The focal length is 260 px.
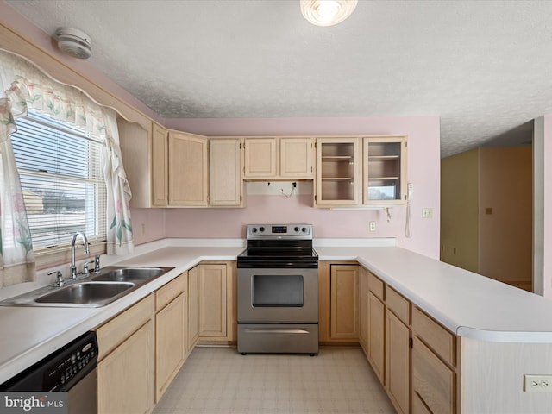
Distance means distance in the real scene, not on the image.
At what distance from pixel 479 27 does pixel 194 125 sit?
2613 millimetres

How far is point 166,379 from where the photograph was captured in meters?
1.71

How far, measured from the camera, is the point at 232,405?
1724 mm

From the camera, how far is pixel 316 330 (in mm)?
2262

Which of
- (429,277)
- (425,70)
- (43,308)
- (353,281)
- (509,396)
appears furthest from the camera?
(353,281)

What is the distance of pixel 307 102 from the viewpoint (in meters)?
2.49

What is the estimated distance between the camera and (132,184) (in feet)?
7.13

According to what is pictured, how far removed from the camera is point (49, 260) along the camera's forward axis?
153cm

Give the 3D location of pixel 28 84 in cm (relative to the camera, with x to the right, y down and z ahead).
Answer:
(-123, -61, 127)

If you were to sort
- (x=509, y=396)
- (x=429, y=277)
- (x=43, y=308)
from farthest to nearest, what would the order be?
1. (x=429, y=277)
2. (x=43, y=308)
3. (x=509, y=396)

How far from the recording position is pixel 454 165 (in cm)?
507

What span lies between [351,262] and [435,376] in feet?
4.07

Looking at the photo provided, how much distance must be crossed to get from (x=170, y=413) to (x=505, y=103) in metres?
3.90

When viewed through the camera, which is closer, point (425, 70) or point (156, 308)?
point (156, 308)

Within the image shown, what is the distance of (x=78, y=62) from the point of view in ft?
5.82

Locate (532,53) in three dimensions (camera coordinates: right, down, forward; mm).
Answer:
(1698, -1019, 1690)

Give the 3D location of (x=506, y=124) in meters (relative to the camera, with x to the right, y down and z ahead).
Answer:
(2.86, -1.02, 3.16)

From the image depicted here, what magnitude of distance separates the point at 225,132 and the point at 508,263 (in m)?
5.13

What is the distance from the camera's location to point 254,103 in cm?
251

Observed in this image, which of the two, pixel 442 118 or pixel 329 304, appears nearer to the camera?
pixel 329 304

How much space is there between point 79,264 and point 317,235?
7.13ft

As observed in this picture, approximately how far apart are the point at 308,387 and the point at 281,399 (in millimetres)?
230

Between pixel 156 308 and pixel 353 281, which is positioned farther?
pixel 353 281
